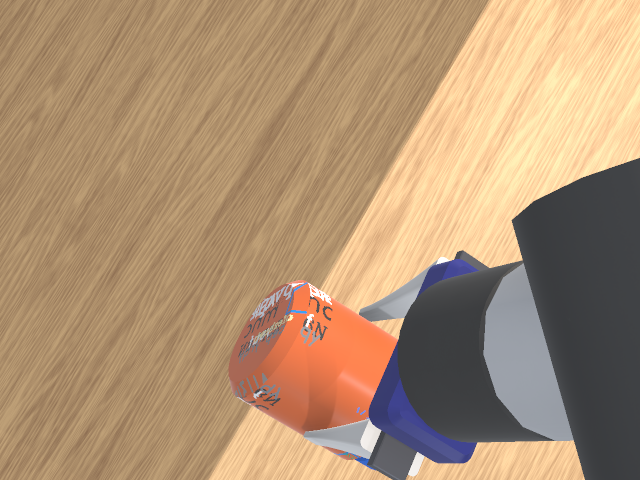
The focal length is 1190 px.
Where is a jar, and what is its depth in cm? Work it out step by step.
Position in the image: (309, 361)
Endpoints: (278, 420), (344, 306)
Apparent span = √((344 - 278)² + (420 - 306)²) = 132 px
Actual span ≈ 6.9 cm
Depth = focal length · actual span / apparent span = 1190 · 6.9 / 132 = 62.2 cm
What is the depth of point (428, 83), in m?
1.979
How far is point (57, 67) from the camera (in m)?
2.000
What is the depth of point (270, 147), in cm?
195.8
